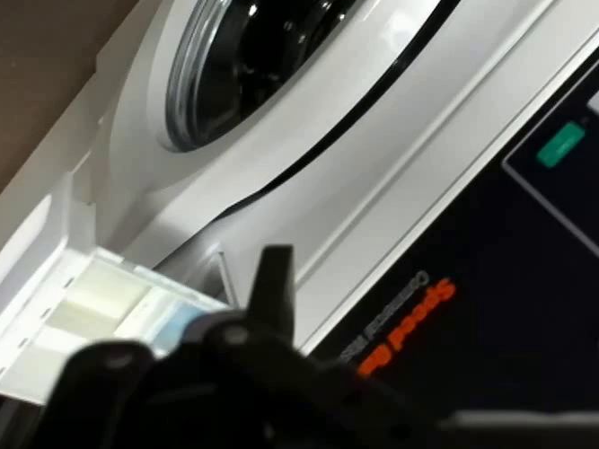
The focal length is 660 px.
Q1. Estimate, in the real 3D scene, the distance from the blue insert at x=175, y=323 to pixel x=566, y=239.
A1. Straight line: 267 mm.

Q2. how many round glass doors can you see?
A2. there's one round door, partly in view at the top.

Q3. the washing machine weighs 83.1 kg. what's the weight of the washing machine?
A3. 83.1 kg

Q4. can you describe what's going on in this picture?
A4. a white front-loading washing machine is seen at a tilted angle, with its detergent drawer pulled open at the lower left. dark gripper parts fill the bottom of the view. on the right there's a black surface with orange and grey lettering and a small green patch.

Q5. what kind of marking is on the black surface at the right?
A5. orange and grey printed lettering

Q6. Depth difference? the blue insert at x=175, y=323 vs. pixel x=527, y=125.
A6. Estimated 128 mm.

